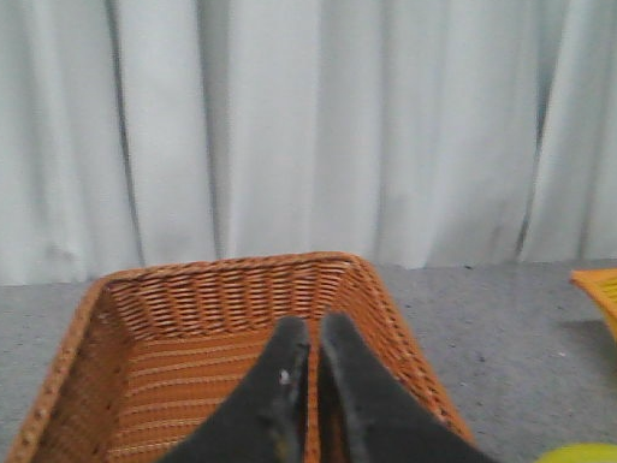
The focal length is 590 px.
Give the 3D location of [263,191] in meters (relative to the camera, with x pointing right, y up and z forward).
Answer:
(-0.048, 0.043, 0.633)

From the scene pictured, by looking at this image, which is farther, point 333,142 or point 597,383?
point 333,142

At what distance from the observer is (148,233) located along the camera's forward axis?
635 millimetres

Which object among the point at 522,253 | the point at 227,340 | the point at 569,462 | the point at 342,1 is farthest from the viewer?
the point at 522,253

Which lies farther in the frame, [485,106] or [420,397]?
[485,106]

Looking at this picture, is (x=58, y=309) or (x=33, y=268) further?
(x=33, y=268)

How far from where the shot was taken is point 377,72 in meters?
0.603

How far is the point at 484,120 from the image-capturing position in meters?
0.602

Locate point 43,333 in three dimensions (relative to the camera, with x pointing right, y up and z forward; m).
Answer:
(-0.246, -0.095, 0.559)

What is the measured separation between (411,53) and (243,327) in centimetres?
33.0

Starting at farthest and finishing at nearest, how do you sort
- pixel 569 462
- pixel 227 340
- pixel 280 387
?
pixel 227 340 > pixel 569 462 > pixel 280 387

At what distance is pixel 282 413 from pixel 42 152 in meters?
0.607

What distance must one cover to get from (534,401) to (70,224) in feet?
1.555

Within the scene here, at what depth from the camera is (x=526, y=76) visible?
60.2 centimetres

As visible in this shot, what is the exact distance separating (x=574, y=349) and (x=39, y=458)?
427 mm

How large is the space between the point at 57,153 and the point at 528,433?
497mm

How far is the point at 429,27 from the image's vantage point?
598 millimetres

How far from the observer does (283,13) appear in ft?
1.842

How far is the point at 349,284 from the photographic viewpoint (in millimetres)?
523

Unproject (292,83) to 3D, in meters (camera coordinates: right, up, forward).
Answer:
(-0.016, 0.147, 0.586)

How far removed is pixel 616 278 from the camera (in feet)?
1.681

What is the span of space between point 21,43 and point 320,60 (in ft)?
0.941

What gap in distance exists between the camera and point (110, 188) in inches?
23.96
